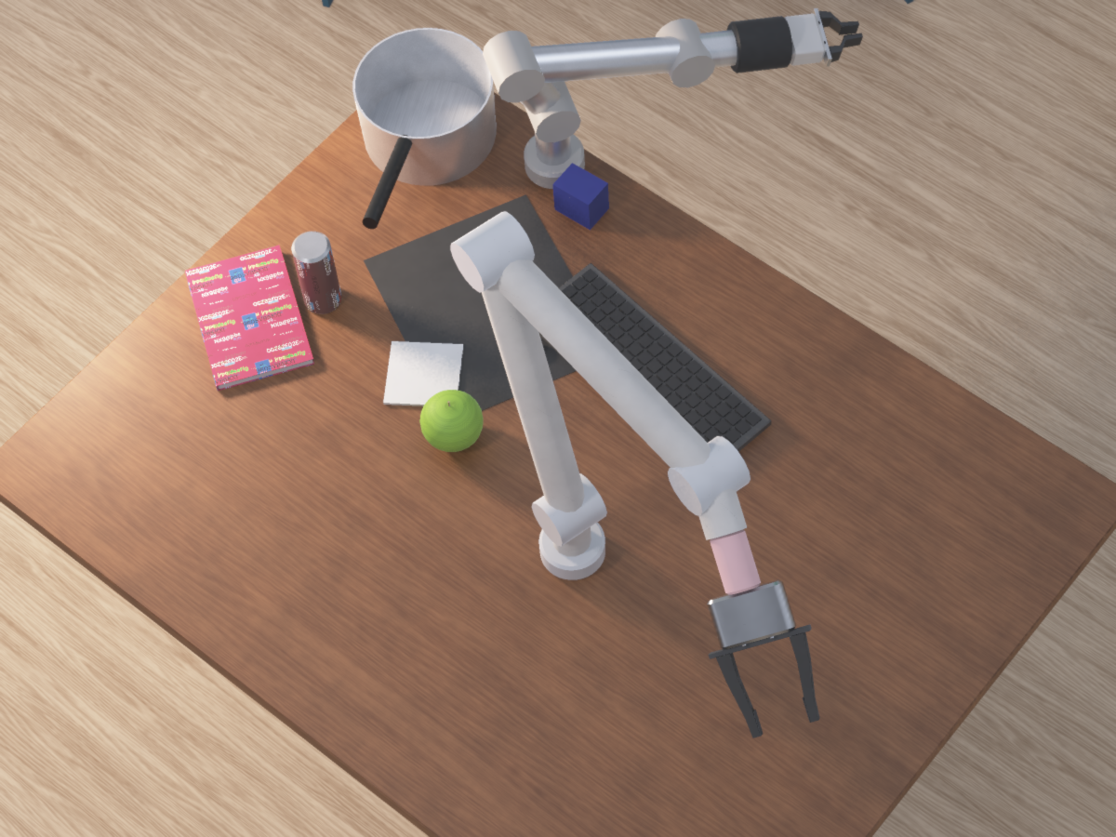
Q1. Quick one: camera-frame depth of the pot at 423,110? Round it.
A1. about 358 cm

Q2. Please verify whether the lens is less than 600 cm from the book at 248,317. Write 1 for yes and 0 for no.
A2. 1

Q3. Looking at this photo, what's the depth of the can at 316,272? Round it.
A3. about 331 cm

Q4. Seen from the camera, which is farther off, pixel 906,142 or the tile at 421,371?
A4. pixel 906,142

